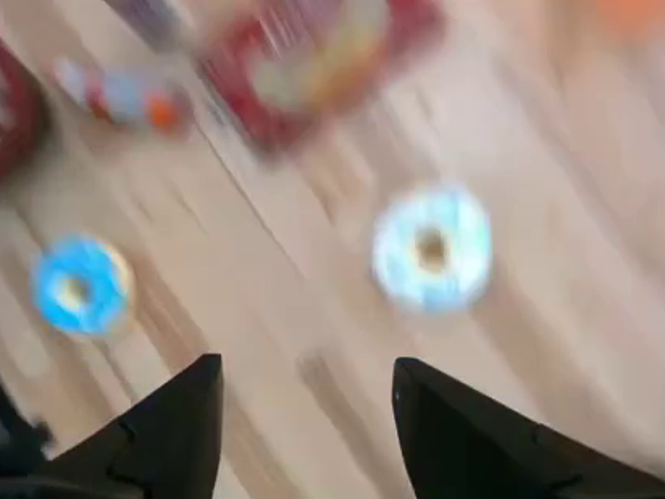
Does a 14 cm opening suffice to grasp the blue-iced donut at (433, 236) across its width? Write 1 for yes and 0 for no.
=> 1
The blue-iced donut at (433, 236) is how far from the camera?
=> ~36.1 cm.
